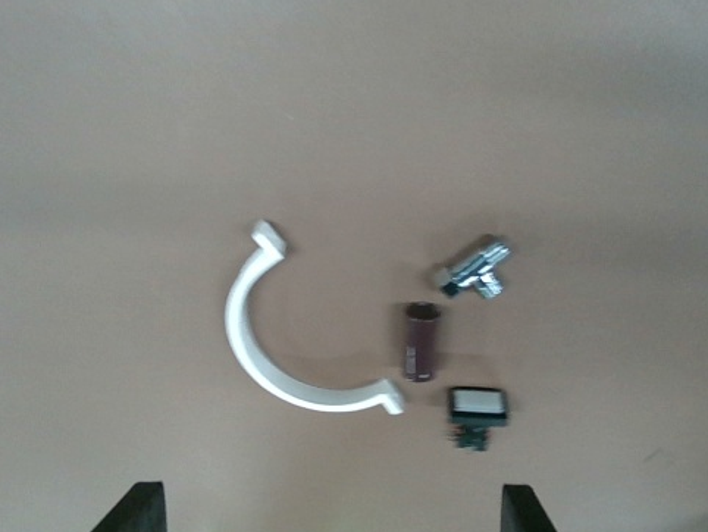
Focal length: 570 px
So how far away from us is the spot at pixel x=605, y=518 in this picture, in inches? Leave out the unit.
21.5
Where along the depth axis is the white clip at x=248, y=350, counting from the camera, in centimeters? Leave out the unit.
48.4
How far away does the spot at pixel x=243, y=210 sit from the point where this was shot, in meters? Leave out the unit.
0.451
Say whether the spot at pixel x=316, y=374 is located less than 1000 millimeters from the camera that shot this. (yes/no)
yes
